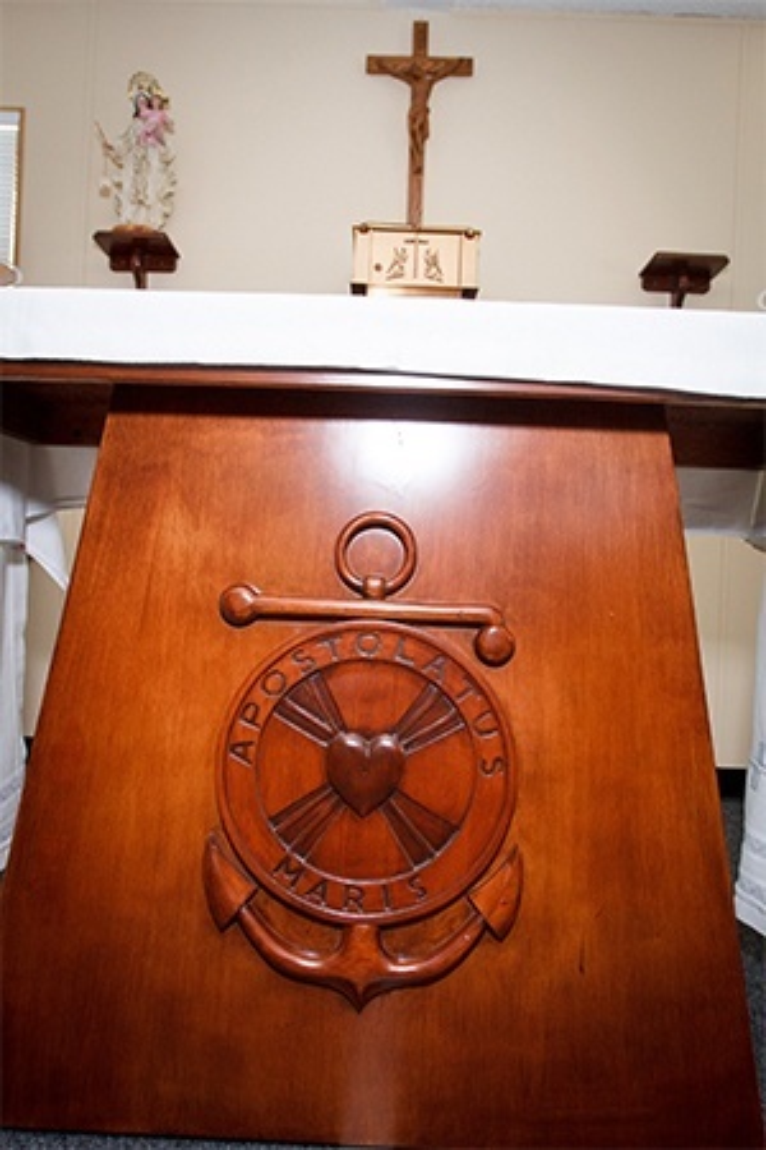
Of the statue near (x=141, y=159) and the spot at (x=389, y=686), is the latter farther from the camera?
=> no
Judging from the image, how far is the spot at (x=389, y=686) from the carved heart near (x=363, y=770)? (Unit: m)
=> 0.097 meters
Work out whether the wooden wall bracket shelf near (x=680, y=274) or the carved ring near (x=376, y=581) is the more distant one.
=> the wooden wall bracket shelf
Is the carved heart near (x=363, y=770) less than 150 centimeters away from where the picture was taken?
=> yes
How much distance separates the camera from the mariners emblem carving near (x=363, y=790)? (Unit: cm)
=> 113.8 centimeters
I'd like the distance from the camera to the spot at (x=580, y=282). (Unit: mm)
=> 2822 millimeters
